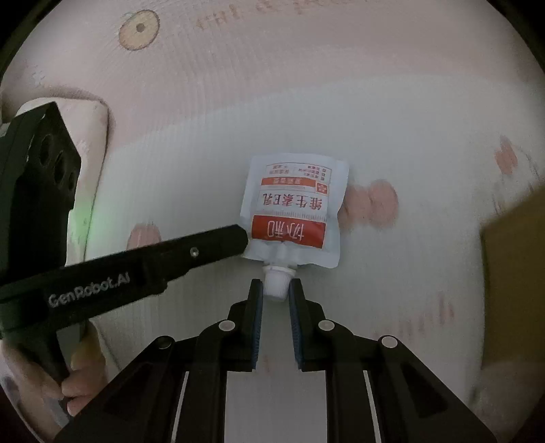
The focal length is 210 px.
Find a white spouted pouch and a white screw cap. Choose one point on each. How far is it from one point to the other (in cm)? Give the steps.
White spouted pouch: pixel (293, 204), depth ~ 11.7 cm
White screw cap: pixel (278, 283), depth ~ 11.0 cm
Difference in the image plane ~ 4.4 cm
Depth difference = 11.7 - 11.0 = 0.7 cm
Straight-line distance = sqrt(difference in the image plane**2 + depth difference**2) = sqrt(4.4**2 + 0.7**2) = 4.5 cm
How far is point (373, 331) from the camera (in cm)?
11.4
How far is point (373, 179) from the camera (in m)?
0.135
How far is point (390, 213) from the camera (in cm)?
12.8
